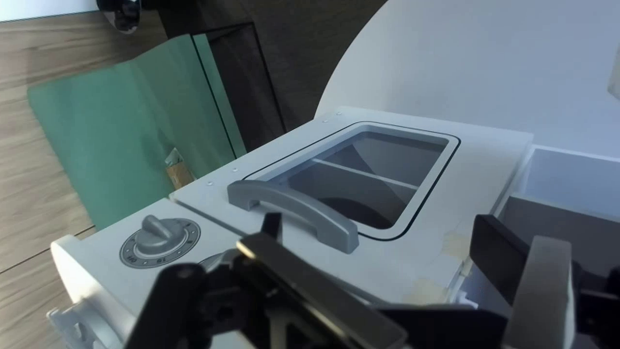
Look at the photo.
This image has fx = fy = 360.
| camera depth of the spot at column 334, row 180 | 38.2 cm |
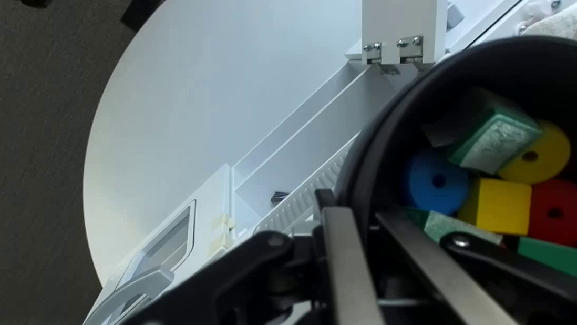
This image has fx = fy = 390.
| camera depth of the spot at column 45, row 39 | 124.9 cm |
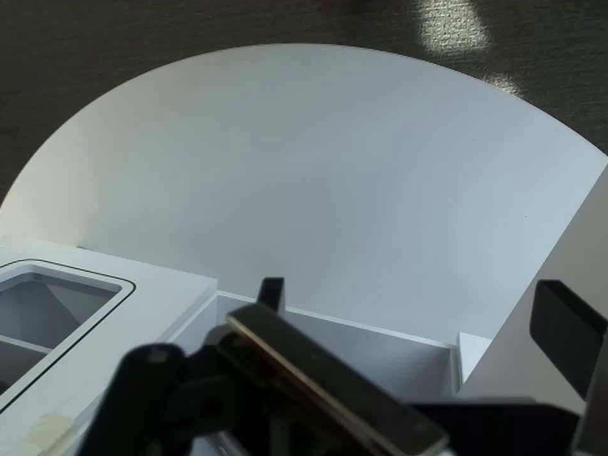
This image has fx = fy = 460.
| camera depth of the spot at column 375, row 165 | 47.3 cm |
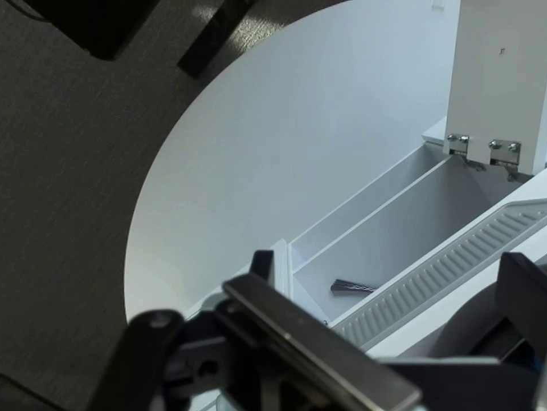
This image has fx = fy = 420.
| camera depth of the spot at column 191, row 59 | 127.6 cm |
